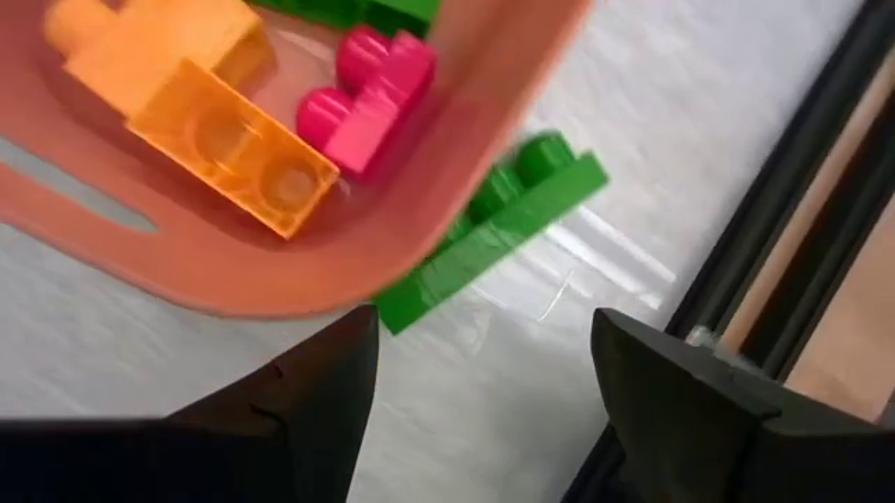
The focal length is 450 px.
Are the gripper and the green block at (467, 253) aligned to within 1 cm? (Y/N) N
How far in front of the end effector tip, along its axis, is the green block at (467, 253)? 10.9 cm
